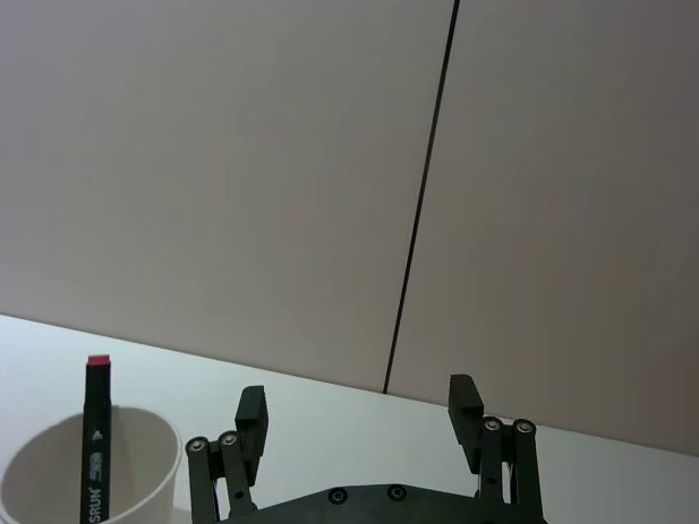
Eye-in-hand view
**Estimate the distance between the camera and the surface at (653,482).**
42.2 centimeters

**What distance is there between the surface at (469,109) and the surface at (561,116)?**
7.1 centimeters

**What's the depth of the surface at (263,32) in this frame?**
37.3 centimeters

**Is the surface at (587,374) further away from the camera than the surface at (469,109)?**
Yes

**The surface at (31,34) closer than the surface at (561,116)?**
No

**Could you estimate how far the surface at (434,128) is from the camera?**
37.7 centimeters

